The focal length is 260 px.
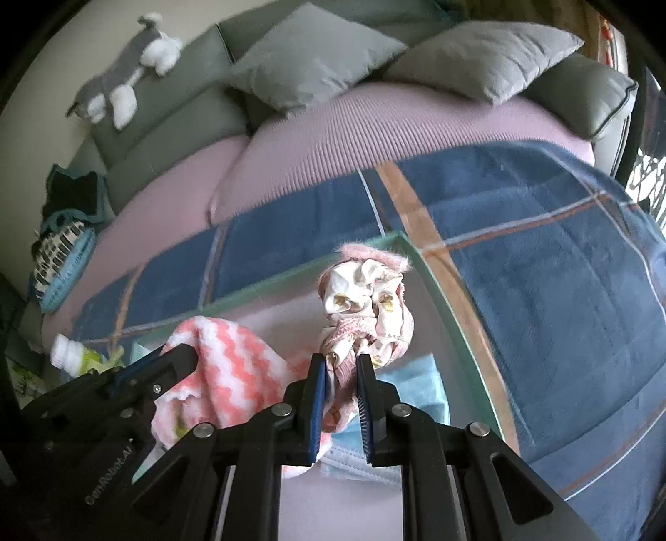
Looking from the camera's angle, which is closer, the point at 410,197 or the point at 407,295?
the point at 407,295

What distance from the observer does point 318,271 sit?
19.1 centimetres

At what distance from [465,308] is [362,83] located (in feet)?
2.123

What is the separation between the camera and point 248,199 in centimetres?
35.5

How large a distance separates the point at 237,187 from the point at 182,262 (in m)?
0.167

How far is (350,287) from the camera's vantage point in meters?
0.126

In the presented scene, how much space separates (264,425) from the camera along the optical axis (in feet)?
0.226

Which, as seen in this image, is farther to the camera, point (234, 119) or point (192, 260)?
point (234, 119)

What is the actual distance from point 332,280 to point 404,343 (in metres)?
0.049

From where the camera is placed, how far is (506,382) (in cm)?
12.4

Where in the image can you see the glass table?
(454,300)

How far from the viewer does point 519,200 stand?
0.183 meters

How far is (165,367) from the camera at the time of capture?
110 millimetres

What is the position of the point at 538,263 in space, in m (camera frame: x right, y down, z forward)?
(0.152, -0.023, 0.149)

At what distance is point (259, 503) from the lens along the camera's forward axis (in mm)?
40

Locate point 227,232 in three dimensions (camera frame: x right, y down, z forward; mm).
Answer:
(-138, -76, 296)

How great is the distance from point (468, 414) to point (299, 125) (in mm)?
530

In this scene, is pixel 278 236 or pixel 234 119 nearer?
pixel 278 236
